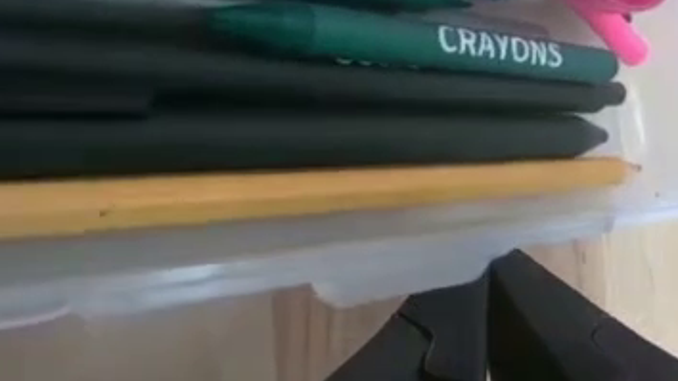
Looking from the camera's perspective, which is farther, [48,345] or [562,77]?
[562,77]

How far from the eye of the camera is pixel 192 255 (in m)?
0.093

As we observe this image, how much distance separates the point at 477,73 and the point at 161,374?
68mm

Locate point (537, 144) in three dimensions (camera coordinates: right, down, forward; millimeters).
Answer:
(37, -8, 112)

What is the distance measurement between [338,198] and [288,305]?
0.065 feet

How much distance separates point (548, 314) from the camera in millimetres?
73

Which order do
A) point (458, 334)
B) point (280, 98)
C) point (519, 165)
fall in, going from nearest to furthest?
point (458, 334) < point (280, 98) < point (519, 165)

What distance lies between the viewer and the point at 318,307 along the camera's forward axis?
4.01 inches

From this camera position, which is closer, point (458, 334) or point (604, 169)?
point (458, 334)

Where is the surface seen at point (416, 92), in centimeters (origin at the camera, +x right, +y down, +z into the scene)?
(1.3, -1.6, 9.9)

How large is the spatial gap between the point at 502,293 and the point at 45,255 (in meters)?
0.059

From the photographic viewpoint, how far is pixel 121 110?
0.082 metres

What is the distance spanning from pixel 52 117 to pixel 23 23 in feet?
0.038

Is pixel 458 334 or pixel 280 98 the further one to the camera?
pixel 280 98

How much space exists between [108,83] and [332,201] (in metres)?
0.033

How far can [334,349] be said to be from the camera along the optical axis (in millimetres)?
102

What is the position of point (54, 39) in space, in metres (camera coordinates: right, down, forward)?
(-0.034, -0.018, 0.078)

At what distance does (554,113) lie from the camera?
117 mm

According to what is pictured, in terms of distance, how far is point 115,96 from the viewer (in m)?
0.081

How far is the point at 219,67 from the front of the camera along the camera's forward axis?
8.7cm

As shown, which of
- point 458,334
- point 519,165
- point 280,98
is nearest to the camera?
point 458,334

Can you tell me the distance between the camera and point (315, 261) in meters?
0.102
